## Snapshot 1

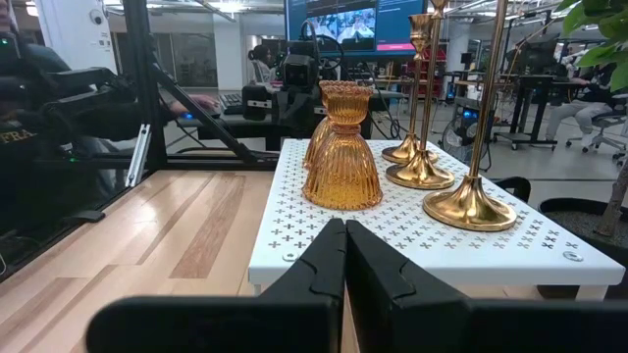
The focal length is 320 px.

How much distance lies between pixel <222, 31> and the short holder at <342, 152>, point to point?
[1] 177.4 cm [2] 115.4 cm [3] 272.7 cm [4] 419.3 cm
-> 4
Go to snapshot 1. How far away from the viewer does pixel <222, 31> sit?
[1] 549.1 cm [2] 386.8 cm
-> 2
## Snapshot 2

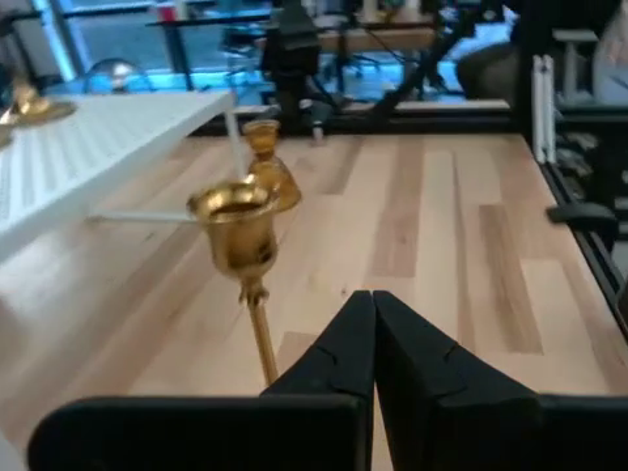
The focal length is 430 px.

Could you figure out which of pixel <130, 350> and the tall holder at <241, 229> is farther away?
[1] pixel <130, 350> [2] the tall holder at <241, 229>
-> 1
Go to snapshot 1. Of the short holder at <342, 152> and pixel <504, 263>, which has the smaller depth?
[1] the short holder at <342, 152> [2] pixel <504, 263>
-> 2
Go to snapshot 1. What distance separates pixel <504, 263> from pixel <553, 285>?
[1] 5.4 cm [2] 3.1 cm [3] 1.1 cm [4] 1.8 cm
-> 2
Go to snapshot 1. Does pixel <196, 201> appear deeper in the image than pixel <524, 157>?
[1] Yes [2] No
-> 2
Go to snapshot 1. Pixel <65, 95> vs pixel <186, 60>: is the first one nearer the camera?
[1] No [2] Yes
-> 2
